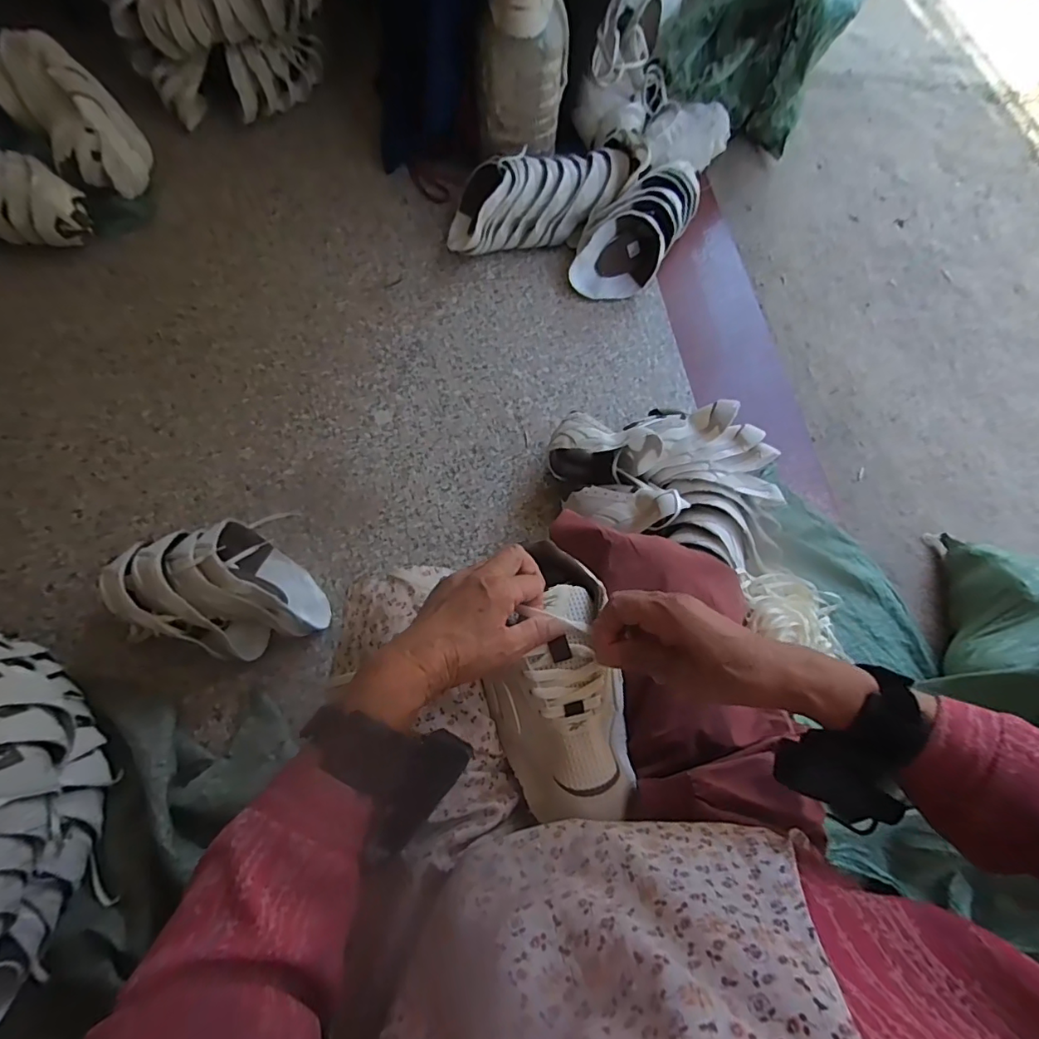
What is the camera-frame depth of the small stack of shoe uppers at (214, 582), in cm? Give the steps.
Opposite edges: (100, 595), (326, 597)
Physical size across the view ~ 34.2 cm
Apparent size = sqrt((326 - 100)**2 + (597 - 595)**2) = 226 px
Focal length ~ 500 px
Distance = focal length * physical size / apparent size = 500 * 34.2 / 226 = 75.7 cm
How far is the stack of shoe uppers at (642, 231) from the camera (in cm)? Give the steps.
Opposite edges: (696, 173), (578, 294)
Physical size across the view ~ 36.4 cm
Apparent size = sqrt((696 - 578)**2 + (294 - 173)**2) = 169 px
Distance = focal length * physical size / apparent size = 500 * 36.4 / 169 = 107.7 cm
